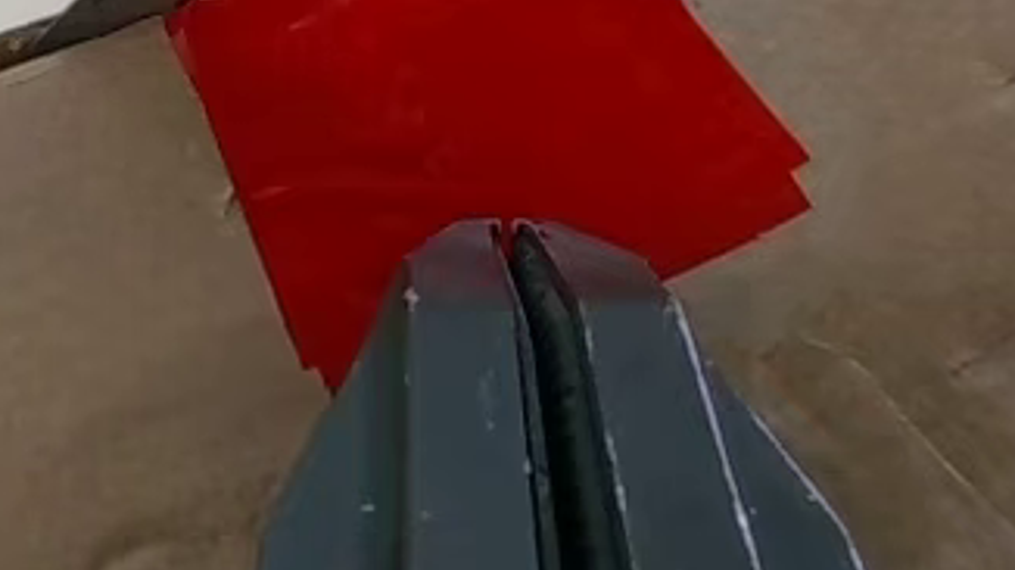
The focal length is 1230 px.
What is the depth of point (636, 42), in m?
0.121
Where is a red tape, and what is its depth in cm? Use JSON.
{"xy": [471, 48], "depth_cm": 12.2}
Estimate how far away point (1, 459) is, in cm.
10.2
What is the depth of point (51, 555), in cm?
9.7
